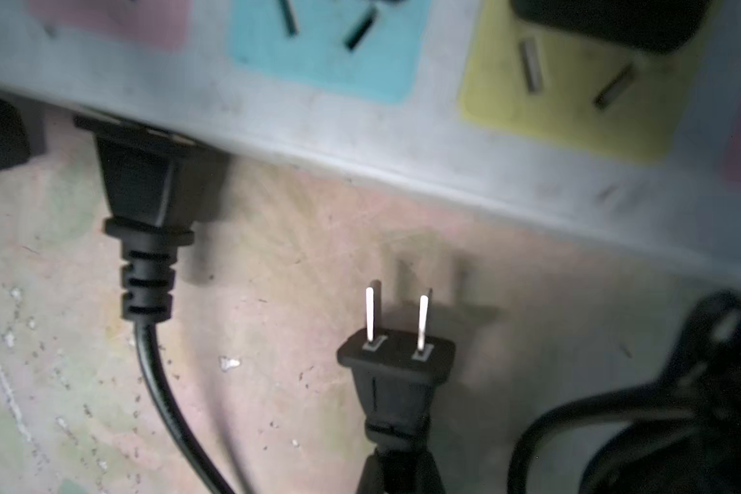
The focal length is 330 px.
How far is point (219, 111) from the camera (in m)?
0.068
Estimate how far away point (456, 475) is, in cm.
9.8
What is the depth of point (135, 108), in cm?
7.0
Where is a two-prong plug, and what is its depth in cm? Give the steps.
Position in the image: (401, 363)
Edge pixels: (340, 347), (442, 382)
Apparent size = √((442 − 340)² + (382 − 347)²) = 108 px
Actual size ≈ 2.6 cm
Depth = focal length × actual size ÷ apparent size = 330 × 2.6 ÷ 108 = 7.9 cm
